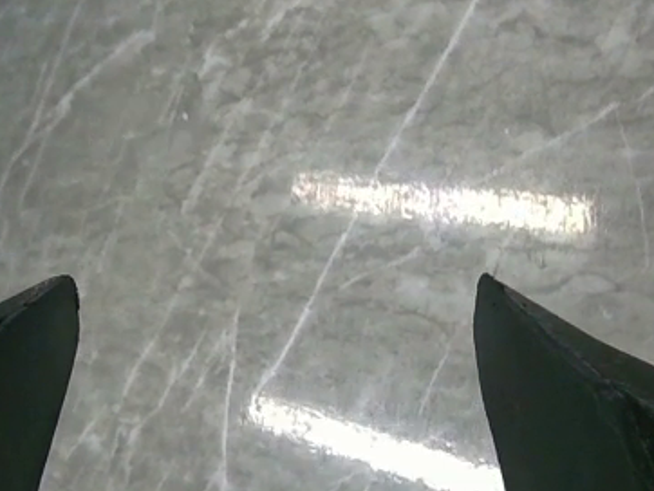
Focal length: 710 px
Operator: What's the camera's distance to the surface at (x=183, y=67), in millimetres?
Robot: About 435 millimetres from the camera.
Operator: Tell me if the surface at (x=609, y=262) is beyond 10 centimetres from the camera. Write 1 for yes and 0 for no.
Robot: 1
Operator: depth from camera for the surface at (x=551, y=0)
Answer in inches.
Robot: Roughly 12 inches from the viewpoint.
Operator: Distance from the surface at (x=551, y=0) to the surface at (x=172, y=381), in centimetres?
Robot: Estimated: 28 centimetres.
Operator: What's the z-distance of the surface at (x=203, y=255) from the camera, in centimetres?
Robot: Its depth is about 41 centimetres.
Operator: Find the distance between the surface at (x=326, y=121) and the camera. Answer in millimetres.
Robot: 373 millimetres or so.
